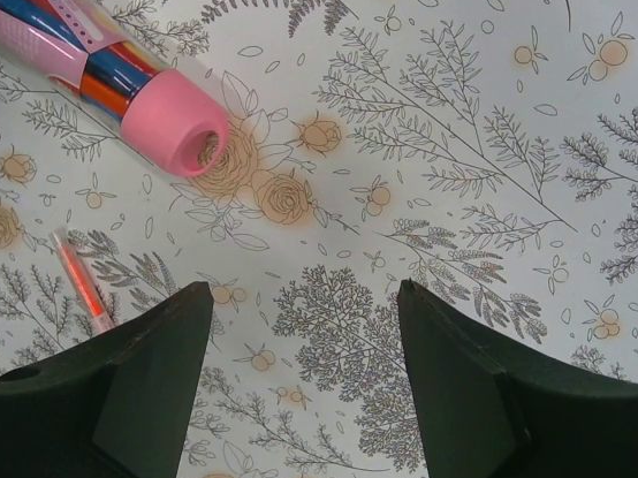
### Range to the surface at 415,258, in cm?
24.9 cm

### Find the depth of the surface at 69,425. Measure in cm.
6.2 cm

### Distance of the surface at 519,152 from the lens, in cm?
23.3 cm

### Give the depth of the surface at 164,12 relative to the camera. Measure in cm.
22.7 cm

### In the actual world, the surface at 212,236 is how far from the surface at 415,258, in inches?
4.5 in

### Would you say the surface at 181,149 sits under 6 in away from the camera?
No

